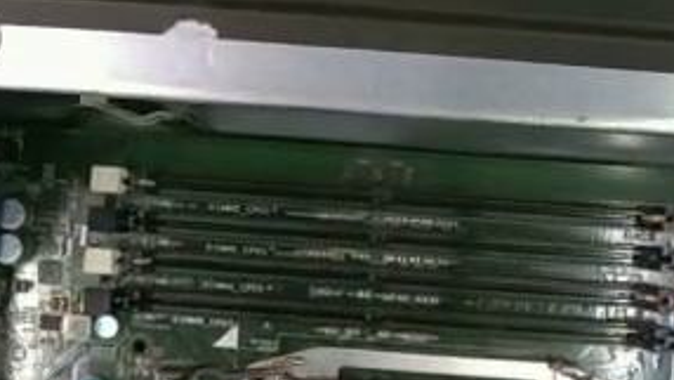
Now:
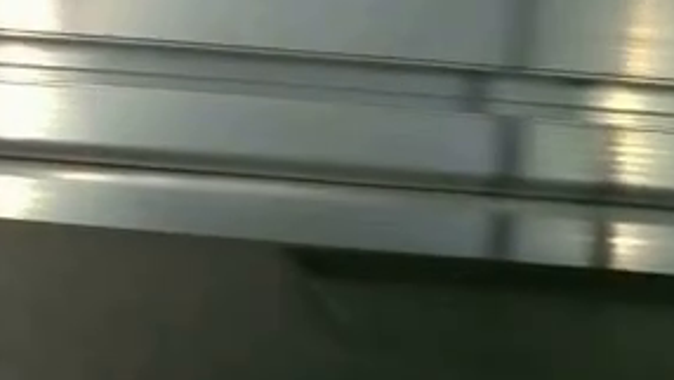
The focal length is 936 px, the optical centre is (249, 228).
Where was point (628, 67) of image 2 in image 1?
out of view
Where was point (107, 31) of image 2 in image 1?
out of view
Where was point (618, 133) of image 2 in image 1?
out of view
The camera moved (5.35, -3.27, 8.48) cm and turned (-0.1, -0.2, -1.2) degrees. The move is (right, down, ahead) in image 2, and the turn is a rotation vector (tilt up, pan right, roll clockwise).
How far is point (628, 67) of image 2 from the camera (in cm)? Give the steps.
Match in image 1: out of view, so can't triangulate
Depth by eye ~ 19.6 cm
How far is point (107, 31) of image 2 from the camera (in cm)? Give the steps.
Match in image 1: out of view, so can't triangulate
Depth by eye ~ 19.7 cm
